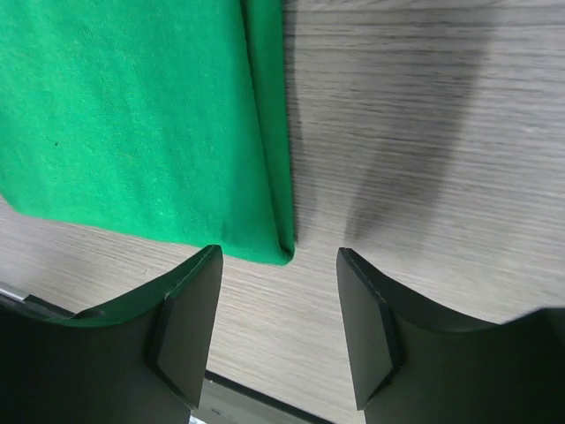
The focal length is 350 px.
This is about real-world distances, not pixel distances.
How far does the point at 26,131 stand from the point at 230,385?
0.828 ft

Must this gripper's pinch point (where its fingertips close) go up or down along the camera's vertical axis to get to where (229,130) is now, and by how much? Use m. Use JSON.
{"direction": "up", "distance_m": 0.048}

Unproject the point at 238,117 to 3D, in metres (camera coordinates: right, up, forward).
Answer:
(-0.016, 0.034, 0.125)

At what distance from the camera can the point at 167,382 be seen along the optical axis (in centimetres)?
8.0

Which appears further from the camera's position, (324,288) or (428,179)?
(324,288)

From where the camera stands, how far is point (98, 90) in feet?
0.466

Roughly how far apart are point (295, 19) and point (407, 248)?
0.096m

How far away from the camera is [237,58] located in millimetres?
114

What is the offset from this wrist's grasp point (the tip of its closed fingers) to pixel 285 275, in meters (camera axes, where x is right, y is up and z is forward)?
(0.004, -0.016, 0.036)

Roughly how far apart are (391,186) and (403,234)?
2.3 centimetres

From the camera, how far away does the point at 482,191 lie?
117mm

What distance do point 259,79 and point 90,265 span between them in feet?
0.763

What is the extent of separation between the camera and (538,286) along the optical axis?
129mm

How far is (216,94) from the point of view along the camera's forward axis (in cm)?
12.2

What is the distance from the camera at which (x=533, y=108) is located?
0.319 ft

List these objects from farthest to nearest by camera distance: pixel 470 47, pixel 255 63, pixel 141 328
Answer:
pixel 255 63
pixel 470 47
pixel 141 328

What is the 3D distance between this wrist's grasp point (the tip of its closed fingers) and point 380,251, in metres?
0.044

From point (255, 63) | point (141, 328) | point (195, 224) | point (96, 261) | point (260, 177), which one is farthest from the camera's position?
point (96, 261)

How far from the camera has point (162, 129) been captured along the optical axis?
0.140 m

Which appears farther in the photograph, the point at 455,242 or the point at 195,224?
the point at 195,224

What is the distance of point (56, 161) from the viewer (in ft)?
0.590

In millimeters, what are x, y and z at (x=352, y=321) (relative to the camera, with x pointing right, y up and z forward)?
(23, -36, 113)

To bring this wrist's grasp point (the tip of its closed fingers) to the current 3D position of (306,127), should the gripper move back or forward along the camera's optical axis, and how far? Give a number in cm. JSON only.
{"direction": "back", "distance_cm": 2.0}

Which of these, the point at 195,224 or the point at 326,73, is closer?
the point at 326,73

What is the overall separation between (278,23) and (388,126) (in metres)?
0.049

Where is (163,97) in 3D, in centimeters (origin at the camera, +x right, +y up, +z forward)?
(-4.6, 4.3, 13.1)
